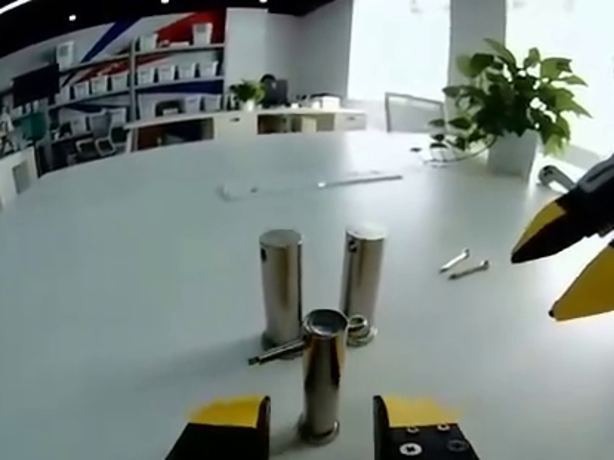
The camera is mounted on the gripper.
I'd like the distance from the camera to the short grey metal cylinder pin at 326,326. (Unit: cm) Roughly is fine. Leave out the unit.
9
